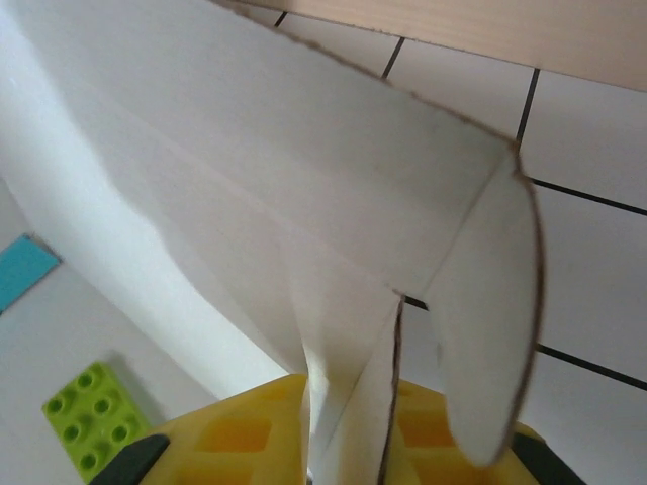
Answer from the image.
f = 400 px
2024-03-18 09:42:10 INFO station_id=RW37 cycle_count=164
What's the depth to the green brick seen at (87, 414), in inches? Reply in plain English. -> From where the picture was taken, the green brick seen at (87, 414) is about 7.3 in away.
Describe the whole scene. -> A white cardboard box with an open flap stands on a surface of white tiles with dark lines between them, and yellow gripper fingers reach in from the bottom at the box's edge. Inside the box are a lime-green toy brick with round studs and a flat-looking teal piece. A strip of light wood-coloured material runs along the top right.
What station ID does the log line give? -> The station ID in the log line is RW37.
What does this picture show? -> It shows a close view of yellow gripper fingers at the edge of an open white cardboard box that holds a lime-green studded brick and a teal piece.
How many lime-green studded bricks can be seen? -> Just one.
